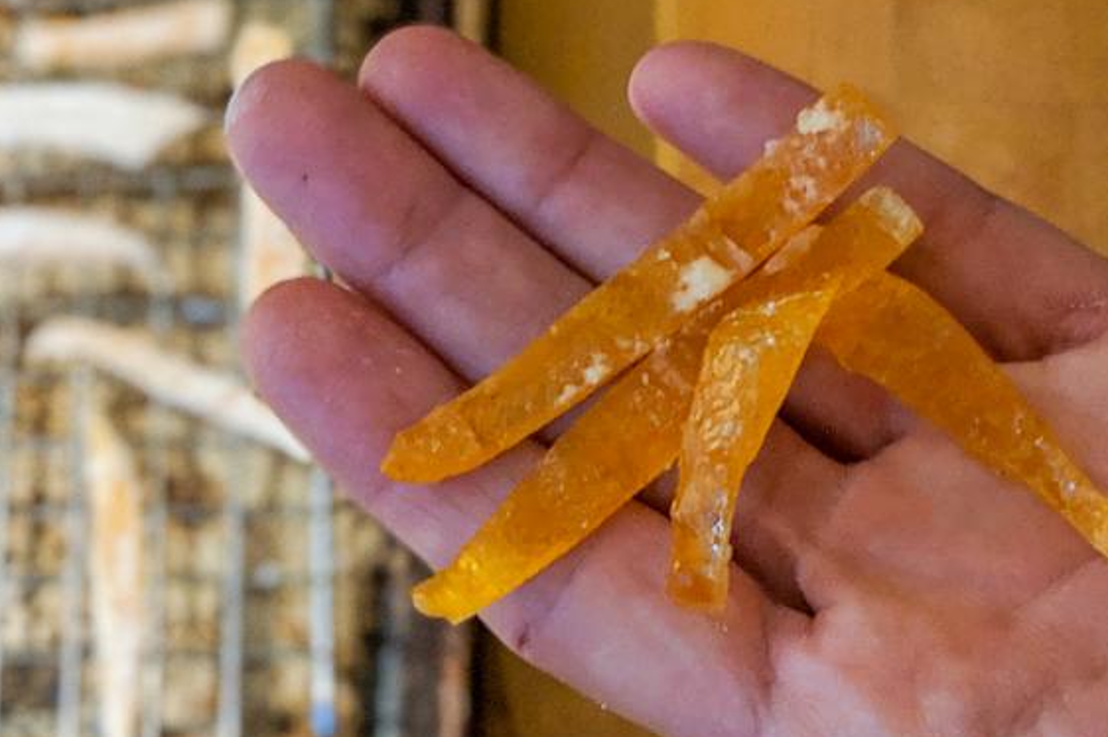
Check if the surface at column 994, row 629 is closer to camera than the surface at column 1008, row 30. Reply YES or NO.
=> YES
closer to camera: the surface at column 377, row 324 or the surface at column 215, row 535? Use a full sentence.
=> Looking at the surface at column 377, row 324 and the surface at column 215, row 535, what sits nearer the lens is the surface at column 377, row 324.
i need the depth for the sugar-coated citrus peel seen at column 653, row 290
Give it in cm. Use a full sentence.
=> Measured from the camera, the sugar-coated citrus peel seen at column 653, row 290 is 26.2 cm away.
Calculate the distance from the surface at column 215, row 535 to the sugar-coated citrus peel seen at column 653, row 290. Give it in cm. Use a full sentence.
=> The distance from the surface at column 215, row 535 to the sugar-coated citrus peel seen at column 653, row 290 is 8.2 cm.
